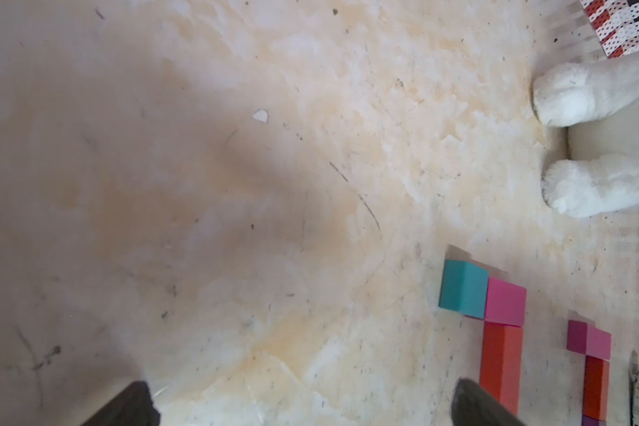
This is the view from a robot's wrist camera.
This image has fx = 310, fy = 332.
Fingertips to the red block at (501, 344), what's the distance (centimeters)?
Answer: I estimate 19.6 centimeters.
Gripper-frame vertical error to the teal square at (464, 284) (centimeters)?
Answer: For the arm to point straight at the teal square at (464, 284), its up/down shift in the gripper's frame is 3.3 centimeters down.
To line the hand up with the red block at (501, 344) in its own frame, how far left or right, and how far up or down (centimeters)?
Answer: In the tool frame, pointing the fingers straight at the red block at (501, 344) calls for a shift of 14.5 centimeters to the right and 8.7 centimeters down.
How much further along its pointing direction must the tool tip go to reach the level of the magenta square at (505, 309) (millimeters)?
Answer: 109 millimeters ahead.
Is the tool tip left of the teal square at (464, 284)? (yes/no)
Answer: Yes.
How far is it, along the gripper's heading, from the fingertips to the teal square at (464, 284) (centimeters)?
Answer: Roughly 9.4 centimeters ahead of the tips.
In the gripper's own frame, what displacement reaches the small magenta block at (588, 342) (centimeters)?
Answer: Go 29.8 centimeters to the right, 16.2 centimeters down and 17.1 centimeters forward.
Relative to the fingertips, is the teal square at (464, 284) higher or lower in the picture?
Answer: The teal square at (464, 284) is higher in the picture.
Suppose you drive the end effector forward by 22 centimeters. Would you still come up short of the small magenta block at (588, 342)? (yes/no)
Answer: No.
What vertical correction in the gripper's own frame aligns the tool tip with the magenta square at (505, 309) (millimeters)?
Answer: The up/down offset of the magenta square at (505, 309) from the tool axis, in gripper coordinates, is 65 millimeters down.
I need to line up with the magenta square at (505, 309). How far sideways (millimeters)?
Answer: Looks like 147 millimeters to the right.
